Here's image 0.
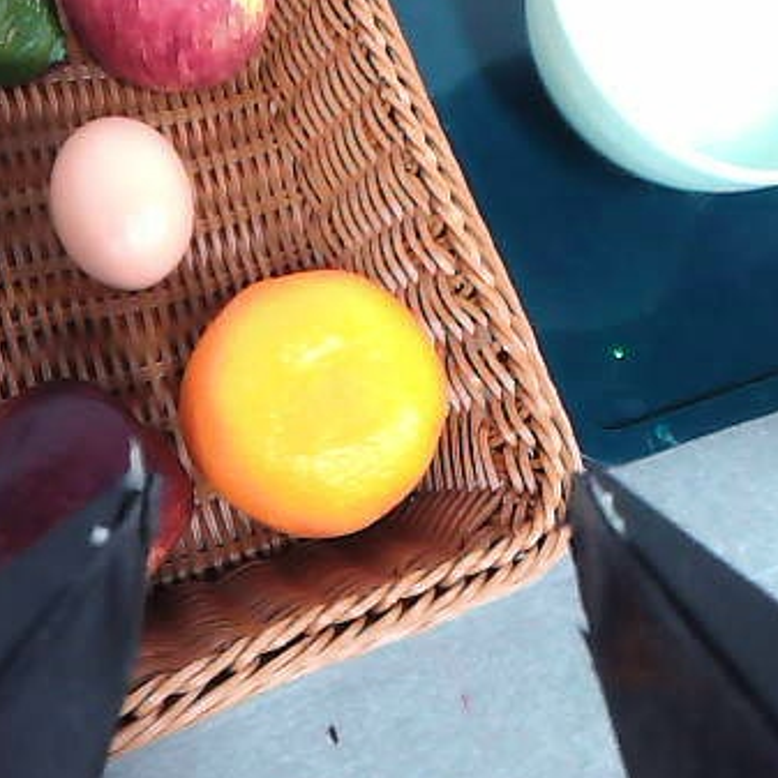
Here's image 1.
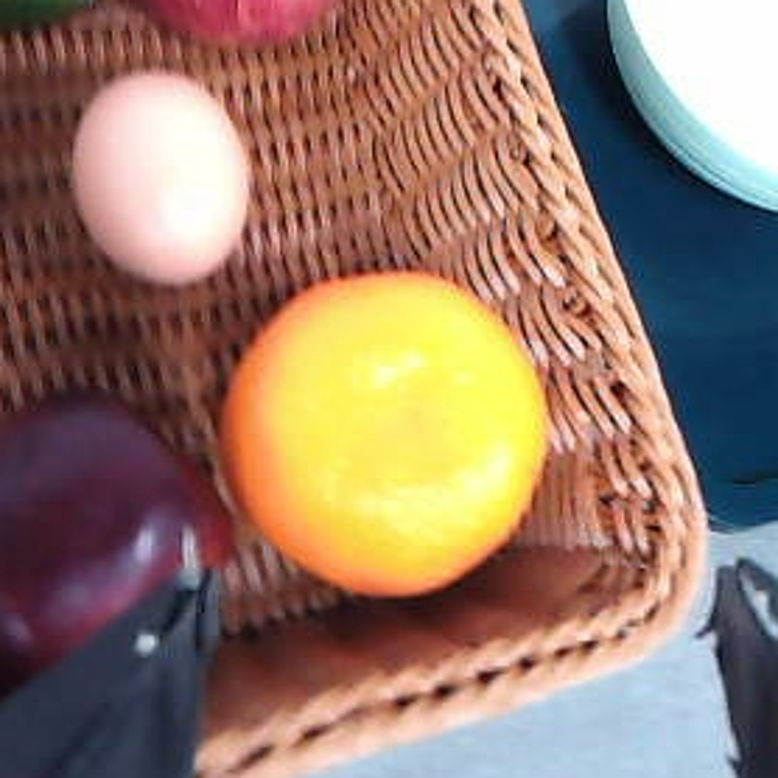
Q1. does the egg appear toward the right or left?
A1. left

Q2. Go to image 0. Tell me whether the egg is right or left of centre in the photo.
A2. left

